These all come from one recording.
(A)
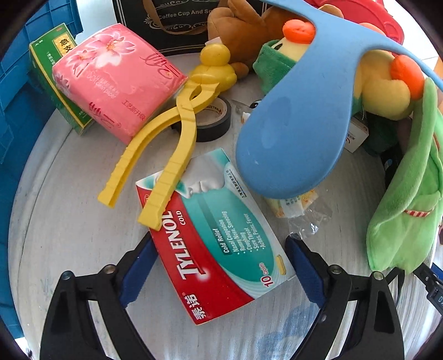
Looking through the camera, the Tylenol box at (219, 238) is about 4.1 in away.
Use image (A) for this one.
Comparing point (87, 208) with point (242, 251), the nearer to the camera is point (242, 251).
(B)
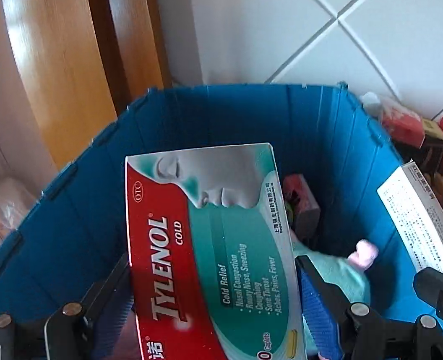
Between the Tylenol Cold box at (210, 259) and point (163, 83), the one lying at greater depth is point (163, 83).
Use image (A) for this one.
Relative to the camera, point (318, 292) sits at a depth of 2.5 in.
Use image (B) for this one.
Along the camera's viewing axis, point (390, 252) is 8.5 in out.
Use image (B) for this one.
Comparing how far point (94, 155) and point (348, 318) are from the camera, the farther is point (94, 155).
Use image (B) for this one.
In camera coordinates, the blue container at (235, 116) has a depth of 19.6 in.
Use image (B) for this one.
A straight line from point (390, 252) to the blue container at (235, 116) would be 14.7 in long.
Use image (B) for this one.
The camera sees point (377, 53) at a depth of 20.1 in.
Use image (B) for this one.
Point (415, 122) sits 18.2 in from the camera.
